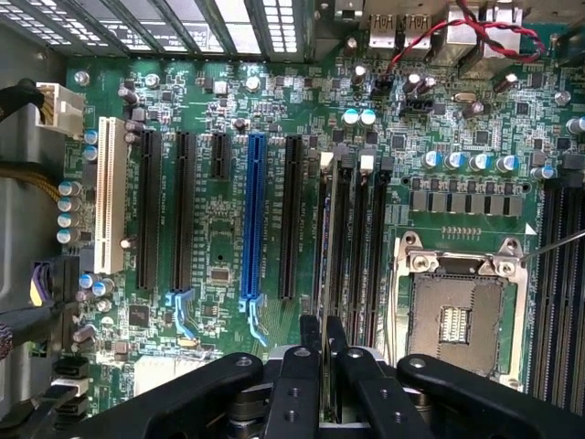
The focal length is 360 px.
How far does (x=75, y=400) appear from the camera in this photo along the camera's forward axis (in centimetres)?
21.1

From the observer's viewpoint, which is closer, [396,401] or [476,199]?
[396,401]

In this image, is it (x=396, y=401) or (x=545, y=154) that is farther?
(x=545, y=154)

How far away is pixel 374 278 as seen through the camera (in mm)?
201

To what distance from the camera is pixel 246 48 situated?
0.191 metres

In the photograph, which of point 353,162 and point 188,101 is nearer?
point 353,162

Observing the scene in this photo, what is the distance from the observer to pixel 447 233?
0.201m

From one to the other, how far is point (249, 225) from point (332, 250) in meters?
0.048

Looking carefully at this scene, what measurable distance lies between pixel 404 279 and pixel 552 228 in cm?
8.5

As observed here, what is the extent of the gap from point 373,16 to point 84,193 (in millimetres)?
188

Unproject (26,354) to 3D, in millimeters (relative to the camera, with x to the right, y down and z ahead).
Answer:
(-152, 75, 204)

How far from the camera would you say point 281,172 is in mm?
205

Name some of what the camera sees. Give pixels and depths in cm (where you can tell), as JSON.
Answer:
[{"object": "ram", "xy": [326, 266]}, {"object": "CPU socket", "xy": [457, 311], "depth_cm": 20.2}]

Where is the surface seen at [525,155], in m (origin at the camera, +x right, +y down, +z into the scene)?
(0.130, -0.038, 0.198)

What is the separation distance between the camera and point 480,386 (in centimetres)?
9.1

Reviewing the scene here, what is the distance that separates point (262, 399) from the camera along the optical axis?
0.100 meters

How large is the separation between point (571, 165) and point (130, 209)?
0.246 meters

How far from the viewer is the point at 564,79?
0.196 m
